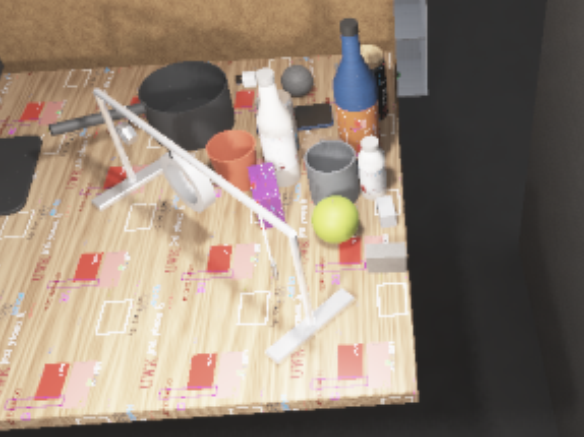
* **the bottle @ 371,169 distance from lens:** 1.28 m
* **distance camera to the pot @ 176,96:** 1.59 m
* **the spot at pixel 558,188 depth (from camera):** 1.54 m
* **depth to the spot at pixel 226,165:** 1.33 m
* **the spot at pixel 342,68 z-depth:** 1.24 m
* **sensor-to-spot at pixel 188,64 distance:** 1.55 m
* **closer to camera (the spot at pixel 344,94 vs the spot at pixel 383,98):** The spot at pixel 344,94
